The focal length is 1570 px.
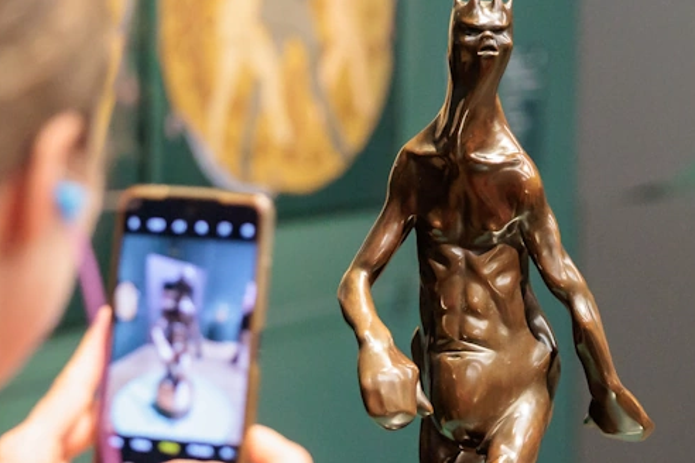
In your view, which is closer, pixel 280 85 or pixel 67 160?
pixel 67 160

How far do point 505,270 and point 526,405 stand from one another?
0.56 feet

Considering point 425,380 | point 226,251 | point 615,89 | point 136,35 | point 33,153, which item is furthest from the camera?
point 615,89

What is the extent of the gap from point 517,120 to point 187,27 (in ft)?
3.80

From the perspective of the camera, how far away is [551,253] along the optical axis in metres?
1.96

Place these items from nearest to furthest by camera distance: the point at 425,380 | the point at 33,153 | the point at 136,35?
the point at 33,153 → the point at 425,380 → the point at 136,35

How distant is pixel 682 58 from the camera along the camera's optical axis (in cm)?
420

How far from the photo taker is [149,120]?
3544mm

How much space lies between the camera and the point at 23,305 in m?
0.83

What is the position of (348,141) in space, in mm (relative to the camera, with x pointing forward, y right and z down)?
(4095, 2, -234)

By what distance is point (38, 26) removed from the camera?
75 cm

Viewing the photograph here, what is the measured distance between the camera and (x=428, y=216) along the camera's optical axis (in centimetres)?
197

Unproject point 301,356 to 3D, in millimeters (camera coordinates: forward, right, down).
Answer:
(3957, -115, 312)

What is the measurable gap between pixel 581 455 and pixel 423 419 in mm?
2502

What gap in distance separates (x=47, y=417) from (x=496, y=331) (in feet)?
3.04

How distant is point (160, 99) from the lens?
3.57 m

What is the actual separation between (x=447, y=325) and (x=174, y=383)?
2.27 ft

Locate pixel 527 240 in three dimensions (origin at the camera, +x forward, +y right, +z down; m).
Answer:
(1.98, 0.23, 0.01)

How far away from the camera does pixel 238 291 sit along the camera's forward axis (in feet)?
4.41

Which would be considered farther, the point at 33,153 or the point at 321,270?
the point at 321,270

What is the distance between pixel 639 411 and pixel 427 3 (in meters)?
2.41

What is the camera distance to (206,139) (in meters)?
3.71
